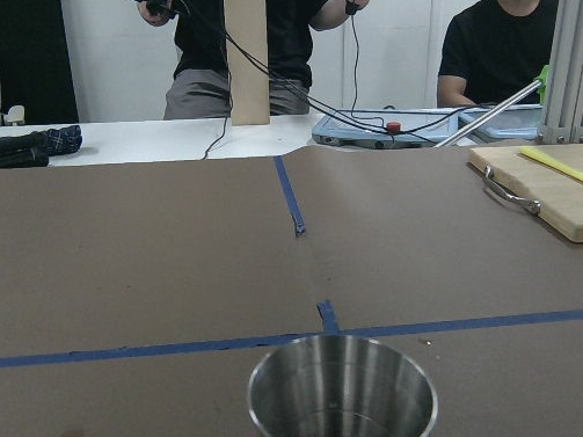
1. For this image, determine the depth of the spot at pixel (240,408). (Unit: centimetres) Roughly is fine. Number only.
30
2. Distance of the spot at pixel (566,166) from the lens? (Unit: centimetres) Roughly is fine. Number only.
59
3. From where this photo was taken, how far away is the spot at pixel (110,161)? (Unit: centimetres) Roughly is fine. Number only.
105
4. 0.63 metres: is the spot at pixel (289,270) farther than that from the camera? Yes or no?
no
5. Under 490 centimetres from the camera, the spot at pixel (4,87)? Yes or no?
yes
